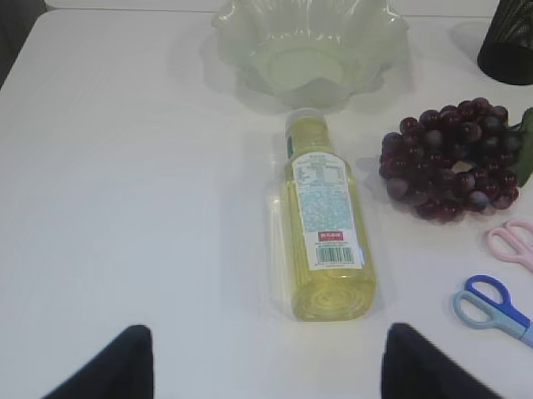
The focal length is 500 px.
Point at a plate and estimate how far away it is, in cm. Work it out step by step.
Location: (312, 47)
Endpoints: (218, 55), (408, 55)
Apparent span = 408 - 218 = 190 px
Real span ~ 21.1 cm
Depth = focal length * real span / apparent span = 500 * 21.1 / 190 = 55.5 cm
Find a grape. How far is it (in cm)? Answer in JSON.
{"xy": [460, 159], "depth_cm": 46.5}
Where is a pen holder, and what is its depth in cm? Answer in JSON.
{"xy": [531, 39], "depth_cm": 54.7}
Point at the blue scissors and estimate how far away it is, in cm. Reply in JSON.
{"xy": [513, 321], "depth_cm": 38.2}
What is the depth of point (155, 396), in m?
0.349
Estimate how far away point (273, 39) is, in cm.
60.6
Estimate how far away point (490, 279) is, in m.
0.411
